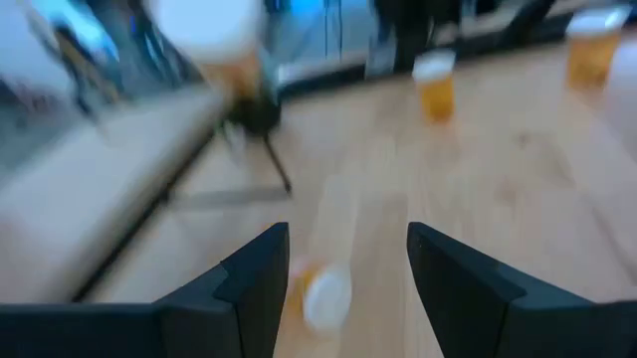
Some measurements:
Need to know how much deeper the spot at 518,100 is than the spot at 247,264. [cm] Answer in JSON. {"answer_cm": 31.1}
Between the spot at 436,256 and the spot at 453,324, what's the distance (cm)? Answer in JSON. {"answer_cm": 1.7}
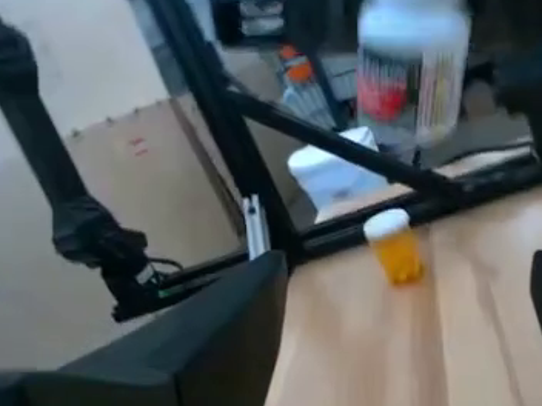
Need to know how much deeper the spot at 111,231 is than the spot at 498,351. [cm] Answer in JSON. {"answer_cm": 38.5}
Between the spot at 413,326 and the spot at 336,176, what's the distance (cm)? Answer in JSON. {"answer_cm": 193.4}
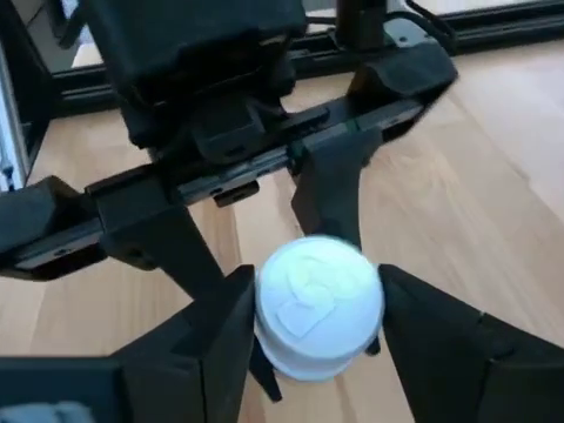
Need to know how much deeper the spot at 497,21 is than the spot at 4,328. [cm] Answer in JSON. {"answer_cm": 22.5}
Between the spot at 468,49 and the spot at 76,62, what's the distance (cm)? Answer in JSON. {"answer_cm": 47.9}
